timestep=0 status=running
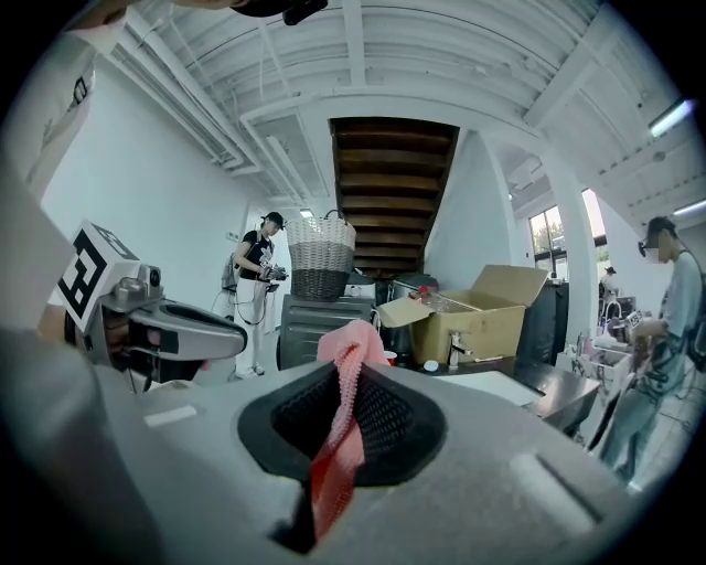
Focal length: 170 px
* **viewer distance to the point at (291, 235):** 0.86 m.
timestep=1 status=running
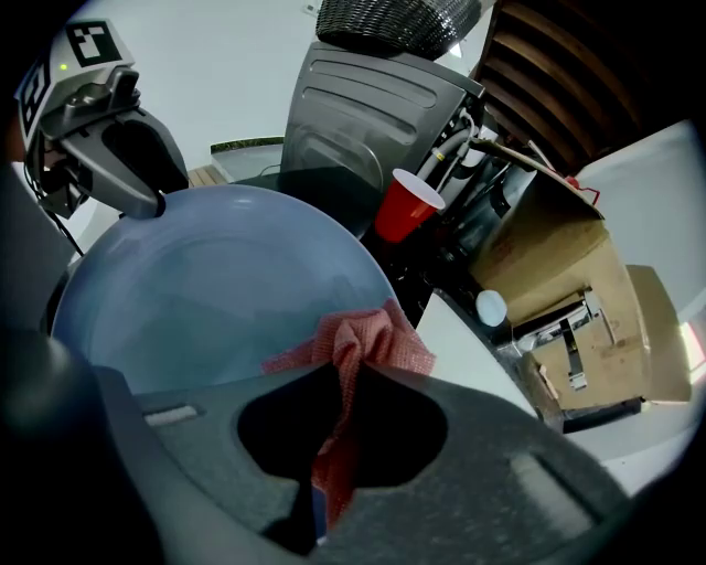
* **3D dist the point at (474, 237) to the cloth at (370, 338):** 1.31 m.
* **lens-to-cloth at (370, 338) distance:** 0.11 m.
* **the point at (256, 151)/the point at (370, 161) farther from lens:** The point at (256, 151).
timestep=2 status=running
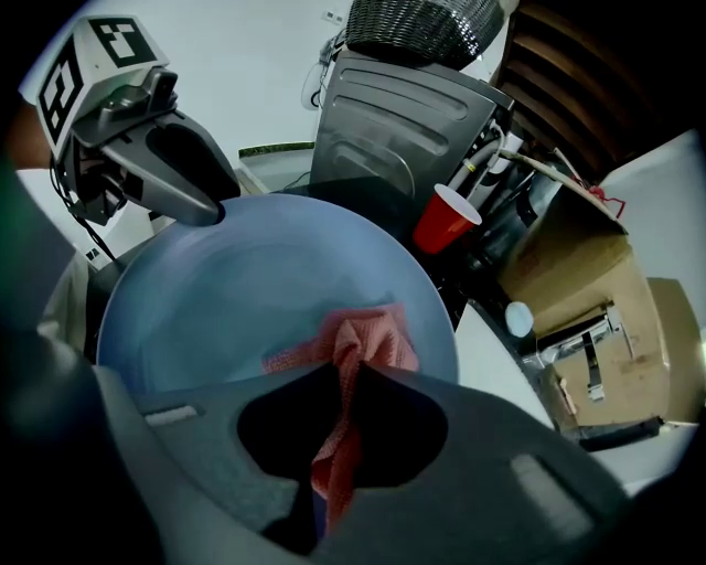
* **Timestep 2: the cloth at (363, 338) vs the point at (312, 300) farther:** The point at (312, 300).
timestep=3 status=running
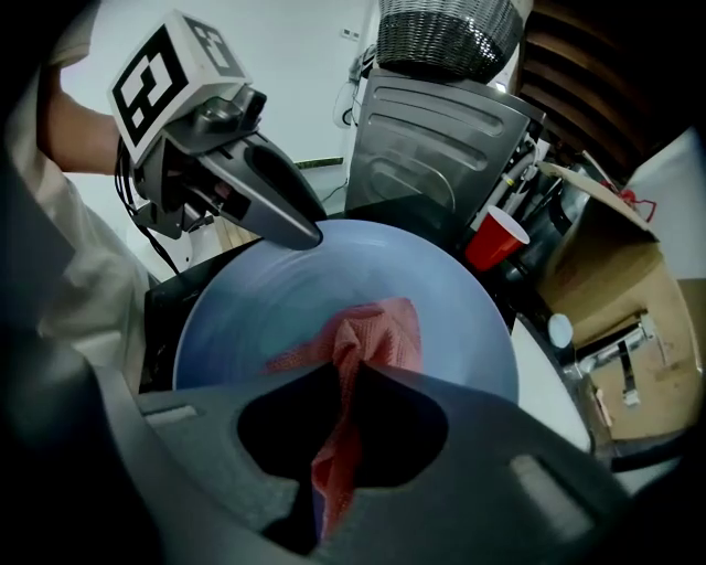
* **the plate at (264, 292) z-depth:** 0.13 m.
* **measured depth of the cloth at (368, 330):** 0.12 m.
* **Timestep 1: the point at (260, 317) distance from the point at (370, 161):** 0.46 m.
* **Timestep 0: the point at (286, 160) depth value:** 1.62 m.
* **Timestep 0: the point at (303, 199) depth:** 2.59 m.
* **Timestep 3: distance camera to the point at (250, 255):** 0.12 m.
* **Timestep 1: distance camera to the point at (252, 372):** 0.09 m.
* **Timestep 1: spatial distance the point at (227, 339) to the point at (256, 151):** 2.03 m.
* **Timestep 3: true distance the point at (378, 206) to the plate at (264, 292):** 0.22 m.
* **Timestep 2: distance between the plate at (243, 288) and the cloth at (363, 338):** 0.10 m.
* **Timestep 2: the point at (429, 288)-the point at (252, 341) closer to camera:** The point at (252, 341).
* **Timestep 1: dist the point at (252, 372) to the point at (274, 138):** 2.23 m.
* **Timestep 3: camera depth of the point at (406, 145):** 0.41 m.
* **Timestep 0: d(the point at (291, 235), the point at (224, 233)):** 1.53 m.
